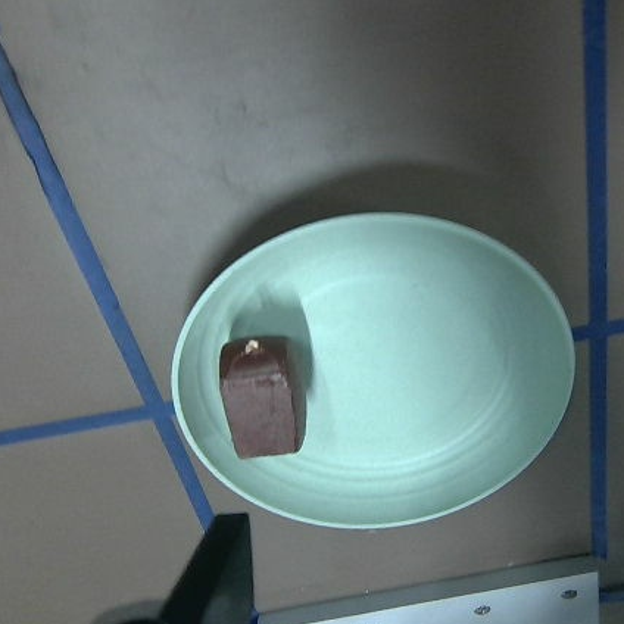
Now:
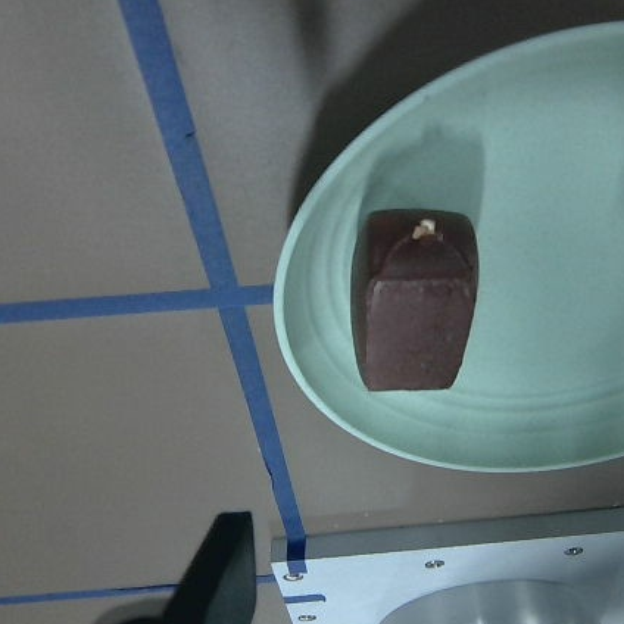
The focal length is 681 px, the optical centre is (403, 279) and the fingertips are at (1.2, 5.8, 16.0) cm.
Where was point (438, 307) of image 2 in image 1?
[267, 395]
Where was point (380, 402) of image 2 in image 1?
[275, 479]
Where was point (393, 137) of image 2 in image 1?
[236, 292]
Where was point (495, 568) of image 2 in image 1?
out of view
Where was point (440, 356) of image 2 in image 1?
[281, 429]
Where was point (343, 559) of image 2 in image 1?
out of view
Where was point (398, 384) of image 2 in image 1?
[258, 452]
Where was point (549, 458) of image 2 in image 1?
[419, 512]
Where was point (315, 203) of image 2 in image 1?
[187, 335]
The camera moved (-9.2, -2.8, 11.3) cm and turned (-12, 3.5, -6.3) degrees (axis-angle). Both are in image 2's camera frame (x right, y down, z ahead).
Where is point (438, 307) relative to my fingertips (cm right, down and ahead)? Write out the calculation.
Match in image 1: (267, 395)
Lens distortion: small
With the camera's turn undone = (267, 395) rotated by (12, -3.5, 6.3) degrees = (221, 234)
Disparity in x = 221 - 438 = -217 px
Pixels from centre = 221 - 403 = -182 px
Depth = (focal length · move right - pixels from centre · move ahead) / disparity = (681 · (-9.2) - (-182) · 11.3) / (-217) = (-6265.2 - (-2056.6)) / (-217) = -4208.6 / (-217) = 19.4 cm
Right of the camera = (x - centre x) · depth / focal length = (438 - 403) · 19.4 / 681 = 1.0 cm
Down from the camera = (y - centre y) · depth / focal length = (307 - 279) · 19.4 / 681 = 0.8 cm
Offset = (right, down, depth) - fingertips = (1.0, 0.8, 19.4) - (1.2, 5.8, 16.0) = (-0.2, -5.0, 3.4) cm
Is that point where the fingertips would close? no
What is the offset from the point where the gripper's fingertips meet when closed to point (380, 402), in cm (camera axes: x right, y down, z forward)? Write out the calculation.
Match in image 1: (275, 479)
Lens distortion: small
With the camera's turn undone = (275, 479) rotated by (12, -3.5, 6.3) degrees = (224, 316)
Disparity in x = 224 - 380 = -156 px
Pixels from centre = 224 - 403 = -179 px
Depth = (focal length · move right - pixels from centre · move ahead) / disparity = (681 · (-9.2) - (-179) · 11.3) / (-156) = (-6265.2 - (-2022.7)) / (-156) = -4242.5 / (-156) = 27.2 cm
Right of the camera = (x - centre x) · depth / focal length = (380 - 403) · 27.2 / 681 = -0.9 cm
Down from the camera = (y - centre y) · depth / focal length = (402 - 279) · 27.2 / 681 = 4.9 cm
Offset = (right, down, depth) - fingertips = (-0.9, 4.9, 27.2) - (1.2, 5.8, 16.0) = (-2.1, -0.9, 11.2) cm
Is that point where the fingertips would close? no
